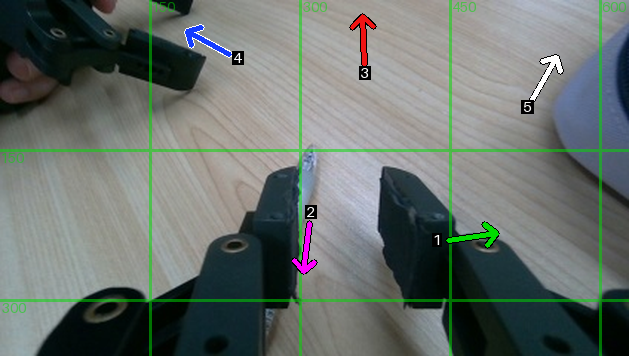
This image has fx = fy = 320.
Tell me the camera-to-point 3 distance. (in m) 0.207 m
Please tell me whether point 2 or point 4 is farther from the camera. point 4
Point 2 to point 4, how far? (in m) 0.201 m
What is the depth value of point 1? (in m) 0.118 m
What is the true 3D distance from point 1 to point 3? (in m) 0.157 m
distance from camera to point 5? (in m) 0.160 m
